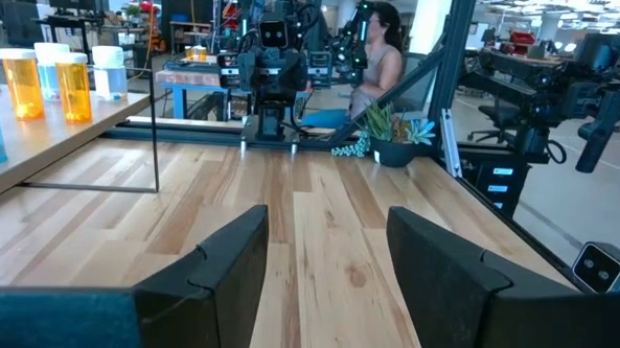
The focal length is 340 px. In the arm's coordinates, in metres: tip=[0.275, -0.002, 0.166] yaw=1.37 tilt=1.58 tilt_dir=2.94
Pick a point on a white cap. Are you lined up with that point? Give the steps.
White cap: pixel (12, 54)
Going straight down, the gripper lands: below the picture
Gap right in the picture ≈ -0.270 m
Gap up in the picture ≈ 0.213 m
Picture right, in the arm's axes = (cos(yaw), sin(yaw)) = (cos(1.37), sin(1.37)) = (0.199, 0.980)
Picture up, in the arm's axes = (-sin(yaw), cos(yaw)) = (-0.980, 0.199)
Move = gap right · picture right + gap up · picture up = -0.270 · (0.199, 0.980) + 0.213 · (-0.980, 0.199) = (-0.262, -0.222) m
New position = tip + move = (0.275, -0.002) + (-0.262, -0.222) = (0.013, -0.224) m
Distance to move = √((-0.262)² + (-0.222)²) = 0.343 m
Lined up (within 0.02 m)? 0.343 ≥ 0.02, so no
